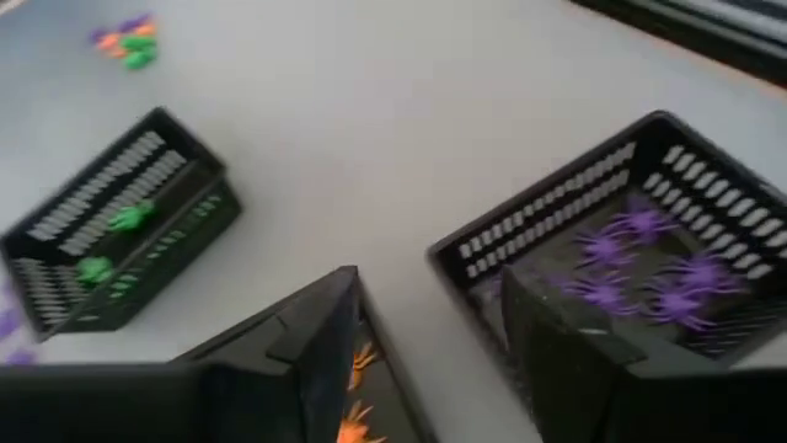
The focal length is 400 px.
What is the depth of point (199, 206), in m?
0.280
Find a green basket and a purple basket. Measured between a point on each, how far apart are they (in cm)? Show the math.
Green basket: at (112, 234), depth ≈ 32.5 cm
Purple basket: at (640, 263), depth ≈ 22.6 cm
Offset in the image plane ≈ 37.0 cm
Depth offset = 32.5 - 22.6 = 9.9 cm
Distance = sqrt(offset in the image plane^2 + depth offset^2) = sqrt(37.0^2 + 9.9^2) = 38.3 cm
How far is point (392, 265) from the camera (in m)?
0.267
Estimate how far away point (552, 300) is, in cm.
8.1
